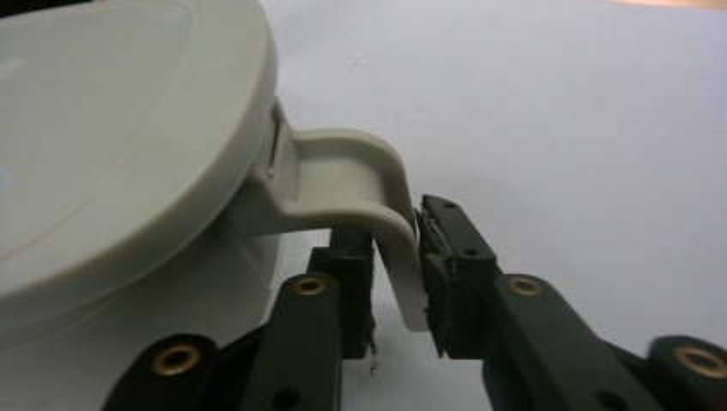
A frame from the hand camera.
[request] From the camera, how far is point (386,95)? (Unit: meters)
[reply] About 0.236 m.
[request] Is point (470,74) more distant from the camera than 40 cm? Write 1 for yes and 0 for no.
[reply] 0
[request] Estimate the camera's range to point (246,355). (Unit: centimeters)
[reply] Roughly 6.2 cm.
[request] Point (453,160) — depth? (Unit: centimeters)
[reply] That's 19.4 cm.
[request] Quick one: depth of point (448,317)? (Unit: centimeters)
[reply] It's about 7.6 cm away.
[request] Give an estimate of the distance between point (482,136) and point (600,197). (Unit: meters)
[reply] Best guess: 0.065 m.
